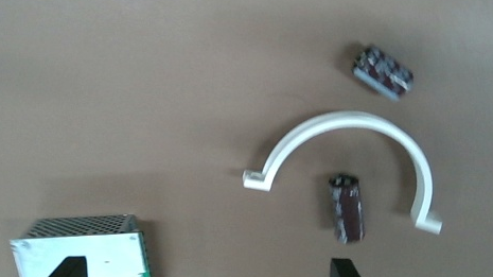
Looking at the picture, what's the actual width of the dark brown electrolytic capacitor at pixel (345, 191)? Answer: about 1.0 in
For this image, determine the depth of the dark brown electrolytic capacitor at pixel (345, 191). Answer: about 15.3 in
